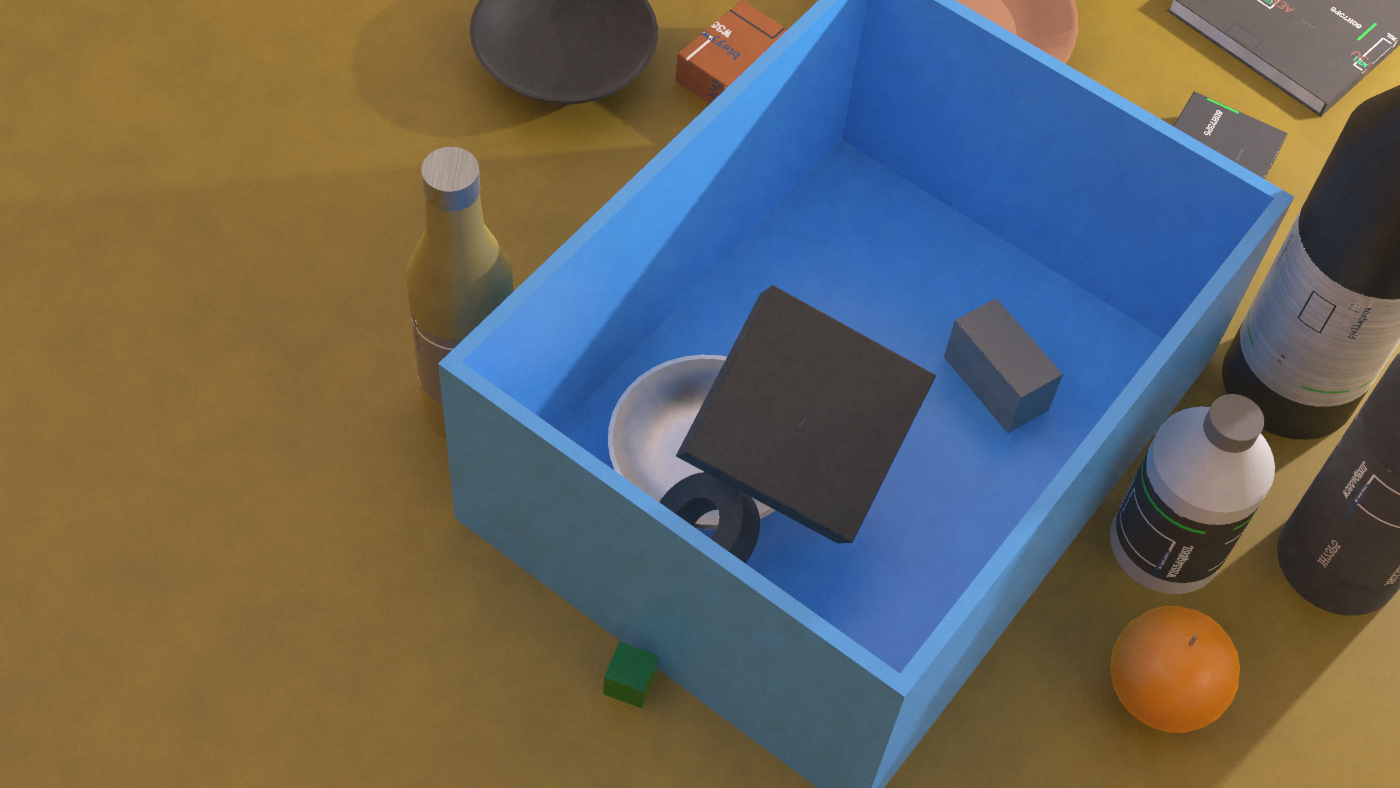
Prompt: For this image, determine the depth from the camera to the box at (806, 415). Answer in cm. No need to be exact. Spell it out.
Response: one hundred six centimetres

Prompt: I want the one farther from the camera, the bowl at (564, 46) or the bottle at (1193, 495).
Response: the bowl

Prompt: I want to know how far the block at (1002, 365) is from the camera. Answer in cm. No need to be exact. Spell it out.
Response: one hundred eighteen centimetres

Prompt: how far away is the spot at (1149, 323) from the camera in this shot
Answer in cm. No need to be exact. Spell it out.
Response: one hundred twenty-five centimetres

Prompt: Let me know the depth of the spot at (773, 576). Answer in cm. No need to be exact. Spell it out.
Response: one hundred fourteen centimetres

